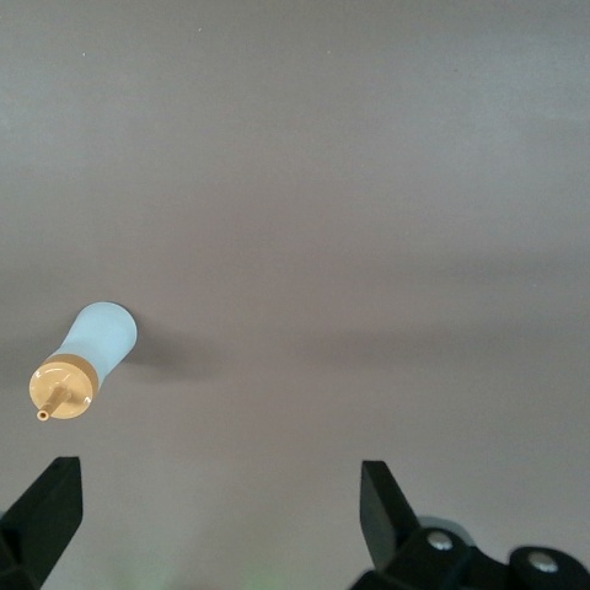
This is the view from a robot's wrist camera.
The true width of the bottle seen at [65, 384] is 4.9 cm.
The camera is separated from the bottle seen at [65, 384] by 39.2 cm.
